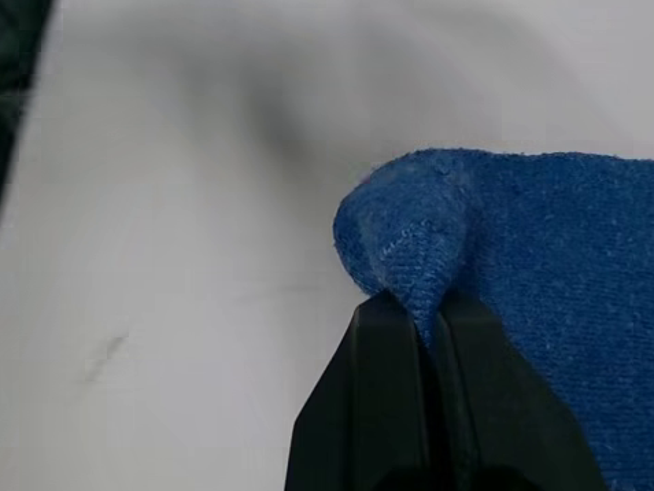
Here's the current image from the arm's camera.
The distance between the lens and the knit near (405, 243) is 89 millimeters.
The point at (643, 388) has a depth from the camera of 94 millimeters.
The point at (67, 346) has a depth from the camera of 146 millimeters.
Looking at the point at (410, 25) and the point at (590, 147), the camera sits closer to the point at (590, 147).
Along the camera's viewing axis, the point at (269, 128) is 177 millimeters out.
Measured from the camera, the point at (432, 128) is 160 millimeters away.
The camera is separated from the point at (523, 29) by 177 millimeters.
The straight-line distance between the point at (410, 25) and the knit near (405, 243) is 130 millimeters.
